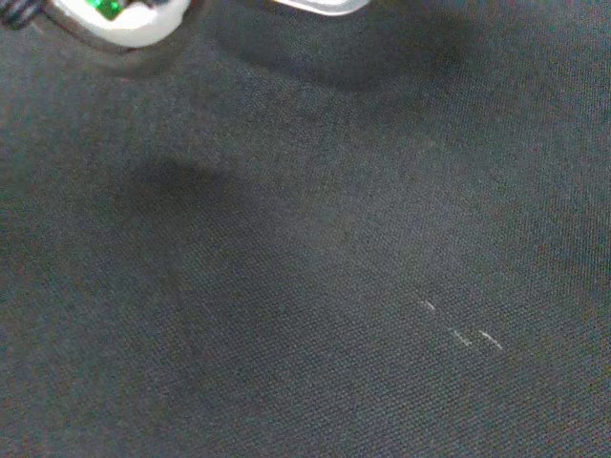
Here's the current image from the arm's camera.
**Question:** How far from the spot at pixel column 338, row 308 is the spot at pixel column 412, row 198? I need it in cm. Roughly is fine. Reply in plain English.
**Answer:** About 3 cm apart.

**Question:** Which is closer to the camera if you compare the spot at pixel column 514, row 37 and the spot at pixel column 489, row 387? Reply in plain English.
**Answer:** The spot at pixel column 489, row 387 is nearer the lens.

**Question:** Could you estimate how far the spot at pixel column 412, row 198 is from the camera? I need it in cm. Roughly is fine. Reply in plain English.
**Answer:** The spot at pixel column 412, row 198 sits about 14 cm away.

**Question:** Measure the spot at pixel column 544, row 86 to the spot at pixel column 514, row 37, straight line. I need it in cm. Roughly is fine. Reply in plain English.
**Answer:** Best guess: 2 cm.

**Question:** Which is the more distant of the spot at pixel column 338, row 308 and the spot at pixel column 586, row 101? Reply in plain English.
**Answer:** The spot at pixel column 586, row 101 lies farther out.

